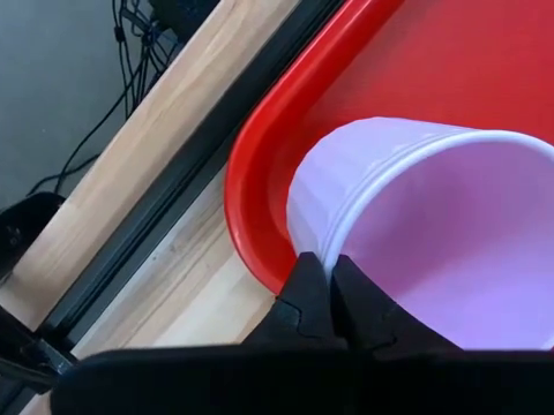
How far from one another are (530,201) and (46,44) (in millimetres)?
1034

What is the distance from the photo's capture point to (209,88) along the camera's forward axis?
178 mm

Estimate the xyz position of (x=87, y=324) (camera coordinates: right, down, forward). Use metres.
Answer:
(-0.098, 0.060, 0.197)

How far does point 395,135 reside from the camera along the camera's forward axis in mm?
115

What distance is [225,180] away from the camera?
0.176 metres

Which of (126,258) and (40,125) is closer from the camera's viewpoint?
(126,258)

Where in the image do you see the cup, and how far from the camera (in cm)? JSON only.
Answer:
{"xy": [448, 231], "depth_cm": 15.5}

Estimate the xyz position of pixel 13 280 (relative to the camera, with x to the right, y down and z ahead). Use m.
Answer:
(-0.135, 0.038, 0.198)

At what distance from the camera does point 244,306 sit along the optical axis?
221mm

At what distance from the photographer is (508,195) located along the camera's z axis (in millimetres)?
127

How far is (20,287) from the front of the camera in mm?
199

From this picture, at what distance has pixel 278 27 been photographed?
6.43 inches

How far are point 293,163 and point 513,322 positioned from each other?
12.1cm

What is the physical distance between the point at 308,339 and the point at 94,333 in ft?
0.640

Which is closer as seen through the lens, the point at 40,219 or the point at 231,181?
the point at 231,181

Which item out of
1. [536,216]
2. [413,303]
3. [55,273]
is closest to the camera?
[536,216]

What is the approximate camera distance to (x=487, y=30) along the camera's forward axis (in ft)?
0.620

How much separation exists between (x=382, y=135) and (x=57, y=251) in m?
0.169
